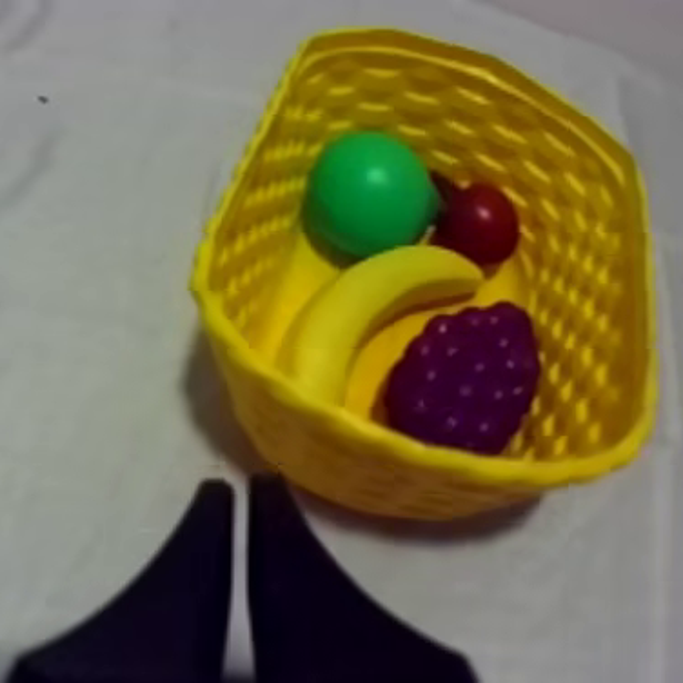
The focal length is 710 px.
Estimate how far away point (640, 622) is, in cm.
29.4
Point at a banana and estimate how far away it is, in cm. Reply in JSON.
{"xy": [375, 300], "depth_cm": 32.4}
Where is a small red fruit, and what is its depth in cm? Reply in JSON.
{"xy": [478, 220], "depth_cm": 35.4}
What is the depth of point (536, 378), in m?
0.31
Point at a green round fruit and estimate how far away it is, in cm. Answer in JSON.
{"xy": [369, 193], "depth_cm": 33.7}
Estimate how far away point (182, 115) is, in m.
0.41
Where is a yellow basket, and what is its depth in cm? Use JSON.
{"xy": [420, 476], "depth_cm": 22.5}
